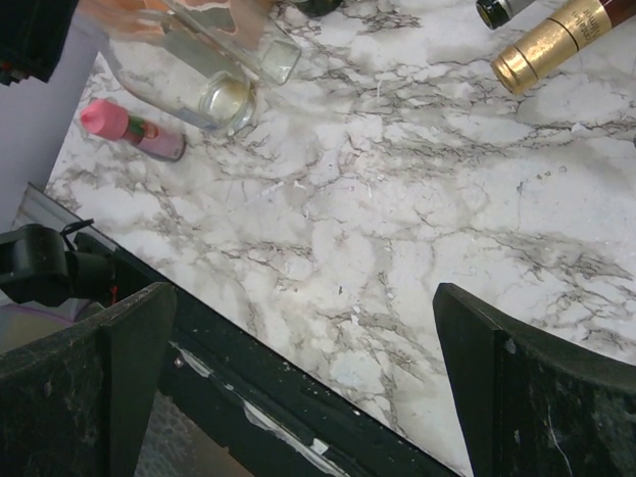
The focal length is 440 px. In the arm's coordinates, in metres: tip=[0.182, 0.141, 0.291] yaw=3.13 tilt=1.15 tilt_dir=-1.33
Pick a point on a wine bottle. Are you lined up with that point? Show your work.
Wine bottle: pixel (599, 7)
Where the gripper would land if lowered vertically: (469, 314)
Offset right in the picture ≈ 0.111 m
Offset up in the picture ≈ 0.161 m
Picture right, in the arm's axes = (cos(yaw), sin(yaw)) = (cos(3.13), sin(3.13)) = (-1.000, 0.012)
Picture up, in the arm's axes = (-sin(yaw), cos(yaw)) = (-0.012, -1.000)
Move = offset right × picture right + offset up × picture up = 0.111 × (-1.000, 0.012) + 0.161 × (-0.012, -1.000) = (-0.113, -0.160) m
Goal = tip + move = (0.182, 0.141) + (-0.113, -0.160) = (0.069, -0.019) m
Length of the move = √((-0.113)² + (-0.160)²) = 0.196 m
Lined up (within 0.02 m)? 0.196 ≥ 0.02, so no
